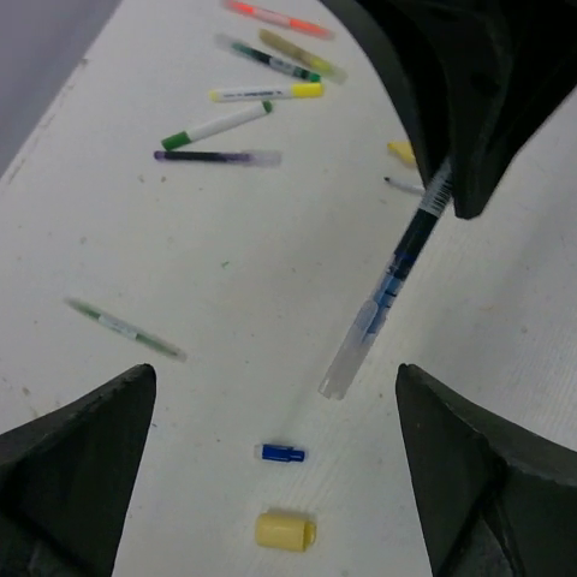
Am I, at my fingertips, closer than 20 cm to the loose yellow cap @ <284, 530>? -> no
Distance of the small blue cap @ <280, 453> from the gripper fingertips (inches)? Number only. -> 9.8
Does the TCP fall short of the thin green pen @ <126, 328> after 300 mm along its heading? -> no
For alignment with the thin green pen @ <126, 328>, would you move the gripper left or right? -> left
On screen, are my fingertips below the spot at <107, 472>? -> no
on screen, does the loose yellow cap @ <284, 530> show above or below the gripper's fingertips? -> below
